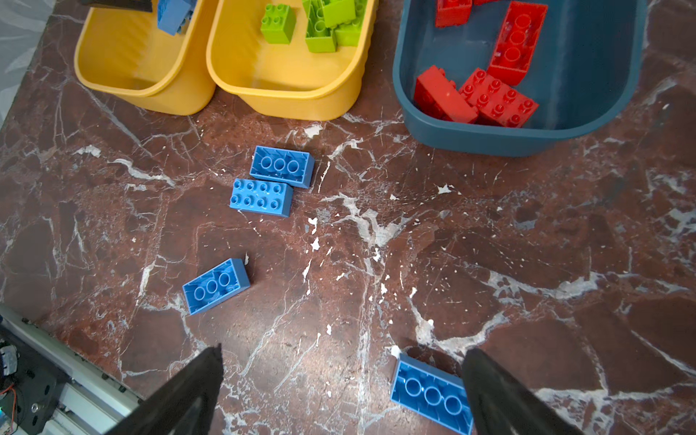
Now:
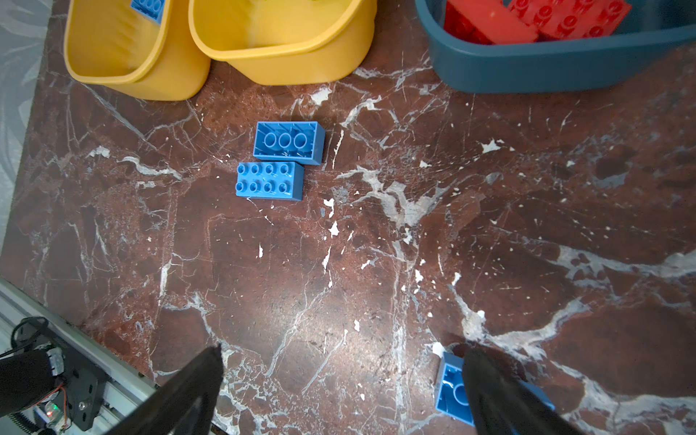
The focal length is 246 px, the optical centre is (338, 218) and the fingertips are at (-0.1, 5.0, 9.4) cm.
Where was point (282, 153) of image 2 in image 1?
[276, 174]
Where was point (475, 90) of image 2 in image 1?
[435, 145]
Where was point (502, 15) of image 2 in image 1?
[454, 96]
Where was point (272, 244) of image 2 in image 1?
[257, 254]
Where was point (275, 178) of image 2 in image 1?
[267, 195]
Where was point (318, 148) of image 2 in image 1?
[308, 174]
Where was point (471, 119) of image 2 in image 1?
[431, 166]
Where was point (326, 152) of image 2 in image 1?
[314, 178]
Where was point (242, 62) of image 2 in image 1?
[251, 97]
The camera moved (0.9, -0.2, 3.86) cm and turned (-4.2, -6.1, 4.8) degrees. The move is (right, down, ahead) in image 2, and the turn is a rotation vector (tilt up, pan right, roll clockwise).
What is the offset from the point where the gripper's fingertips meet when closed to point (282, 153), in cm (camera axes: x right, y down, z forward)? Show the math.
Same point in image 1: (276, 174)
Lens distortion: small
Without the rotation = (276, 174) rotated by (4.2, 6.1, -4.8) degrees = (298, 161)
Disparity in x = 298 - 282 = 16 px
Pixels from centre = 298 - 338 = -40 px
Depth = (focal length * move right - pixels from centre * move ahead) / disparity = (246 * 0.9 - (-40) * 3.86) / 16 = (221.4 - (-154.4)) / 16 = 375.8 / 16 = 23.5 cm
Right of the camera: about -5.4 cm
Down from the camera: about -5.9 cm
From the fingertips = (right, down, depth) - fingertips = (-5.4, -5.9, 23.5) - (-0.1, 5.0, 9.4) = (-5.3, -10.9, 14.1) cm
Is that point where the fingertips would close? no
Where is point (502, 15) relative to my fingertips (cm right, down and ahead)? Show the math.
Same point in image 1: (454, 96)
Lens distortion: small
Without the rotation = (454, 96) rotated by (4.2, 6.1, -4.8) degrees = (481, 53)
Disparity in y = 53 - 15 = 38 px
Pixels from centre = 53 - 218 = -165 px
Depth = (focal length * move down - pixels from centre * move ahead) / disparity = (246 * (-0.2) - (-165) * 3.86) / 38 = (-49.2 - (-636.9)) / 38 = 587.7 / 38 = 15.5 cm
Right of the camera: about 10.4 cm
Down from the camera: about -12.0 cm
From the fingertips = (right, down, depth) - fingertips = (10.4, -12.0, 15.5) - (-0.1, 5.0, 9.4) = (10.5, -17.0, 6.1) cm
Is that point where the fingertips would close? no
